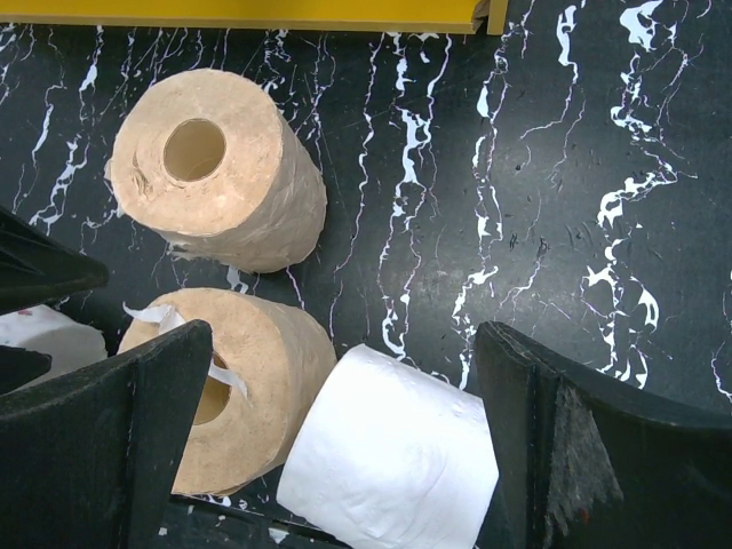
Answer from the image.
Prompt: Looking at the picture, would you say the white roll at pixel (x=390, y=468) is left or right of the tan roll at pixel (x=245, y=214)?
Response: Right.

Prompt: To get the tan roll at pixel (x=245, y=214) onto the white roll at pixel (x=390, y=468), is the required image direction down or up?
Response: Down.

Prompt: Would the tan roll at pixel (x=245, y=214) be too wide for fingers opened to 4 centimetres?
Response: Yes.

